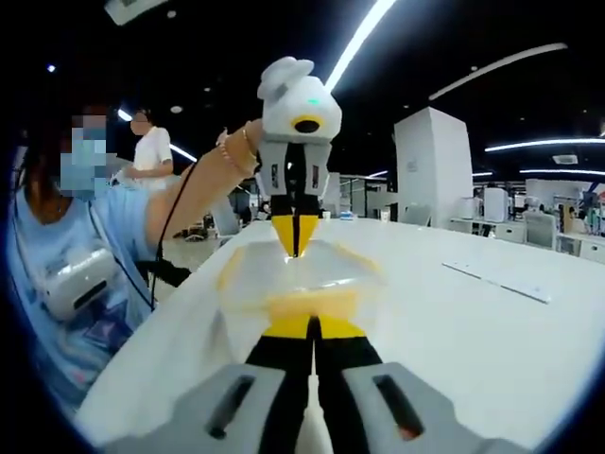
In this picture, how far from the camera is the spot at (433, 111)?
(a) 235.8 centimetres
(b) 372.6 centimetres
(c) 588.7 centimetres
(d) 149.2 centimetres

a

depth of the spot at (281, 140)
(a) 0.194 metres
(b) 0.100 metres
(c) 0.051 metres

a

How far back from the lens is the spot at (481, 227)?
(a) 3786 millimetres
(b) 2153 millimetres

b

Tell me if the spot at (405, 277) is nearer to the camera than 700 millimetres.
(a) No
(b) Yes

b

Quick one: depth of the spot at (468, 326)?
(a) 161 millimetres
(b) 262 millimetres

a

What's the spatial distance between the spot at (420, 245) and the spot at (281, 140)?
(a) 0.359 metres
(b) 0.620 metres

b

